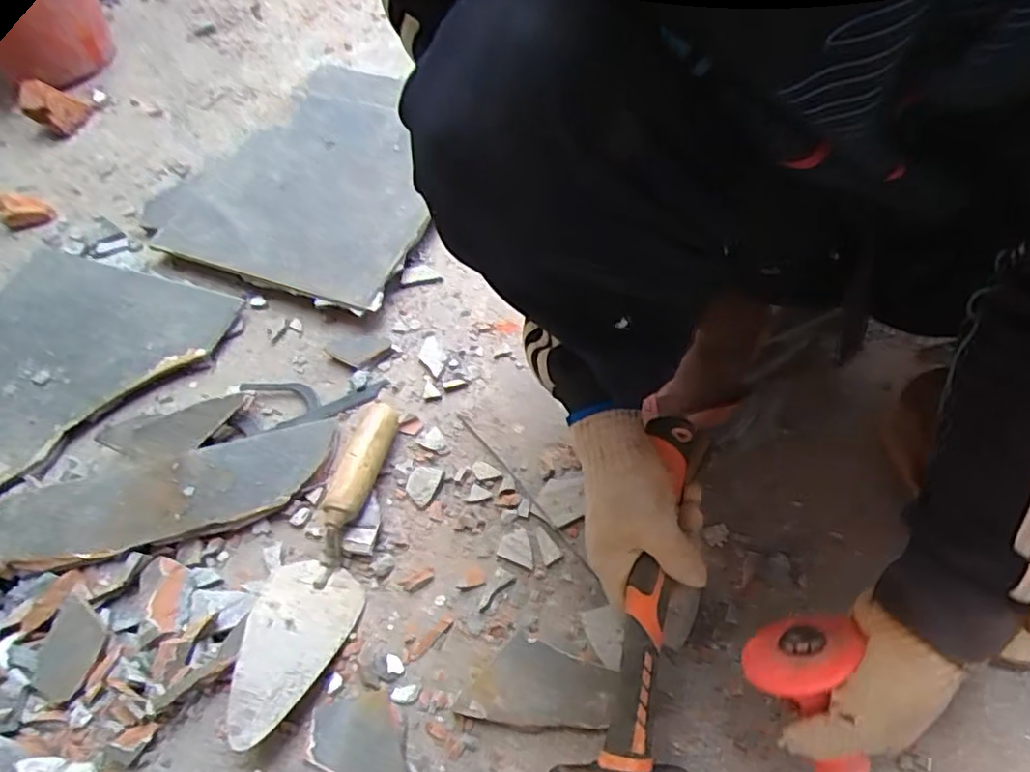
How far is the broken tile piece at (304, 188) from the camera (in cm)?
80.1
